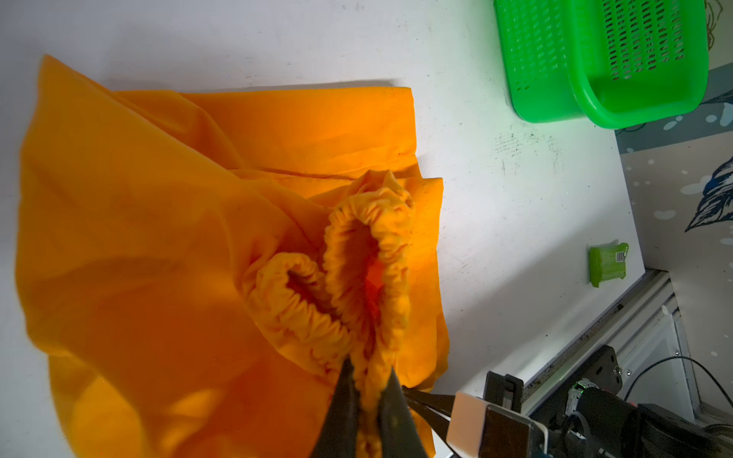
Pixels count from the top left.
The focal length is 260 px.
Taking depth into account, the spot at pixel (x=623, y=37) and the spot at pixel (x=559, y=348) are 431 millimeters apart.
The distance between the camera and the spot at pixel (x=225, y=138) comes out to 201 millimeters.
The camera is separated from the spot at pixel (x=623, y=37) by 374 millimeters.
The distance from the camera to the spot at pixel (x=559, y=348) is 364 millimeters.
